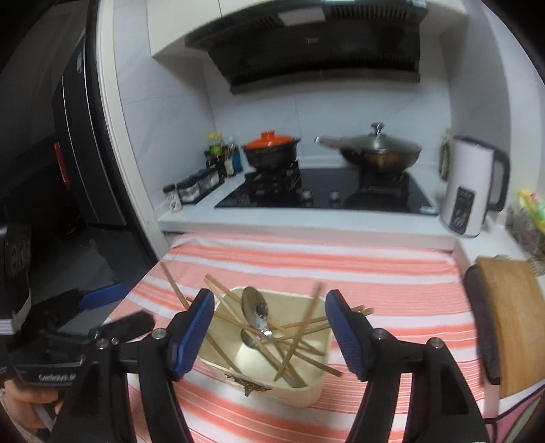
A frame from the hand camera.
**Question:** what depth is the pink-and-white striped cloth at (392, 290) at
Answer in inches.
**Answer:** Approx. 13.9 in.

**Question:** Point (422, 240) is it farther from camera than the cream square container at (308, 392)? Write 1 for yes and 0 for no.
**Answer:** 1

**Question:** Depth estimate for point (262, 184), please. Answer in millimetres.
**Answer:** Approx. 752 mm.

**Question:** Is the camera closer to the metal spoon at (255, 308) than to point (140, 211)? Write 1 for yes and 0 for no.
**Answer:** 1

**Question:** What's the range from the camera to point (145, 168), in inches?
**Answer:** Approx. 26.0 in.

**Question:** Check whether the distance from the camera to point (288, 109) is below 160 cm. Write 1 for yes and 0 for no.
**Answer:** 1

